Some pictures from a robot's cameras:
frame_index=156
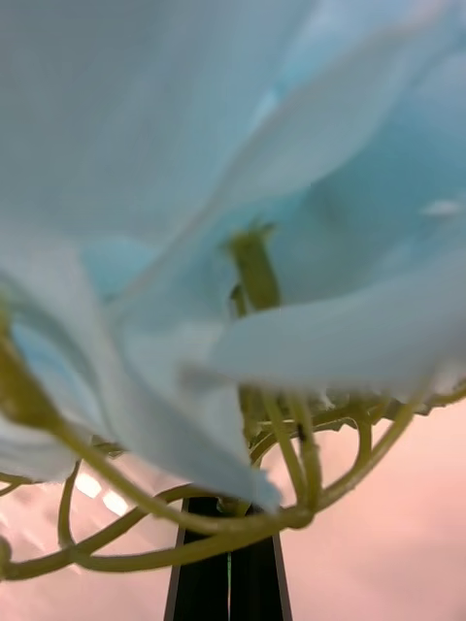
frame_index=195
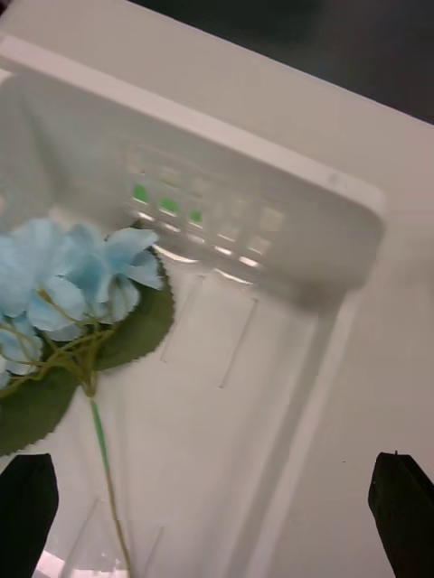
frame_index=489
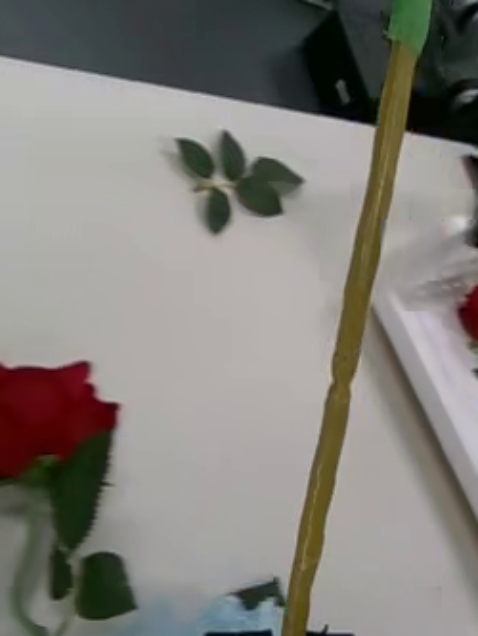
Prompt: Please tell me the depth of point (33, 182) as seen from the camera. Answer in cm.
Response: 54.5 cm

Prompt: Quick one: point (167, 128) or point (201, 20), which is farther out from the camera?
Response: Point (201, 20)

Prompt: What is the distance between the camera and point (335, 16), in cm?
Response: 230.0 cm

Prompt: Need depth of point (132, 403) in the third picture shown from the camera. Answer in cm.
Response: 51.5 cm

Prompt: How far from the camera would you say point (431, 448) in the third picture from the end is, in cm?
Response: 26.8 cm

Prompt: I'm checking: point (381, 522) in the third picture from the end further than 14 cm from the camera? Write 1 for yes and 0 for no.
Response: 1

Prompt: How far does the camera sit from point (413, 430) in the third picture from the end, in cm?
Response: 26.9 cm

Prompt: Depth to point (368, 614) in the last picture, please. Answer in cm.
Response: 55.8 cm

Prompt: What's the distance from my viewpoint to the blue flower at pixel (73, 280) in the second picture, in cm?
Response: 22.8 cm

